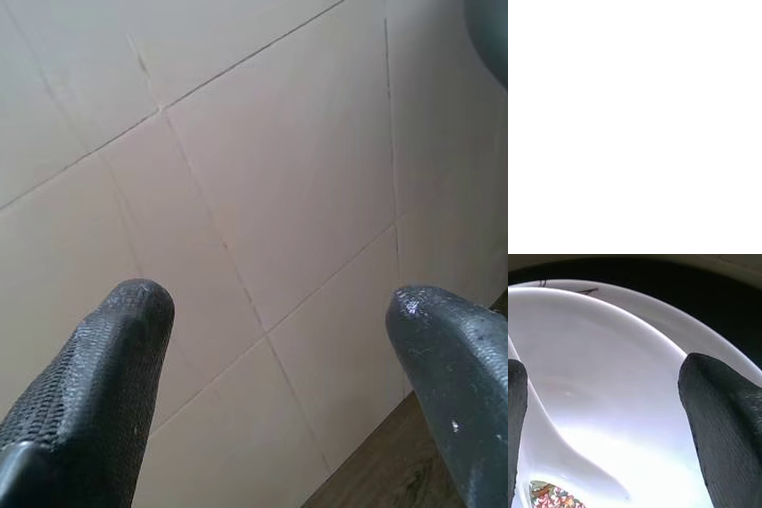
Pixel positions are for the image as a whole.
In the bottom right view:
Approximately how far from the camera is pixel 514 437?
8.4cm

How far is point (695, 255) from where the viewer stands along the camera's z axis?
1.068 ft

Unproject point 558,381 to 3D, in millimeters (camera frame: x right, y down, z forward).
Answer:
(-37, 0, 170)

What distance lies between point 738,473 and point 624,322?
109mm

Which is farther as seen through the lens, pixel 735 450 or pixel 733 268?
pixel 733 268

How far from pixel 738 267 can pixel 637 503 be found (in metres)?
0.266

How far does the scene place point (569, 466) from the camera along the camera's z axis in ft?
0.527

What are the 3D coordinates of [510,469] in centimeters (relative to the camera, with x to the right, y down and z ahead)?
(-2.7, 1.9, 7.7)

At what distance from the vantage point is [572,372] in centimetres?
17.2

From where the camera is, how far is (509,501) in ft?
0.258

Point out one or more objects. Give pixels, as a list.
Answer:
- white bowl (644, 402)

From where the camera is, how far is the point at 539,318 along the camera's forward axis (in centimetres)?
15.1

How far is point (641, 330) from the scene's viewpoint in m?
0.171

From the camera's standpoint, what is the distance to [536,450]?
5.99 inches

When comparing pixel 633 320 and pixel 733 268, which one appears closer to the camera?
pixel 633 320

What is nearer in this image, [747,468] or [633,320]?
[747,468]

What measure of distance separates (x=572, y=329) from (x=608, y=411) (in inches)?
1.75

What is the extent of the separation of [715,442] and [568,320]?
0.322ft
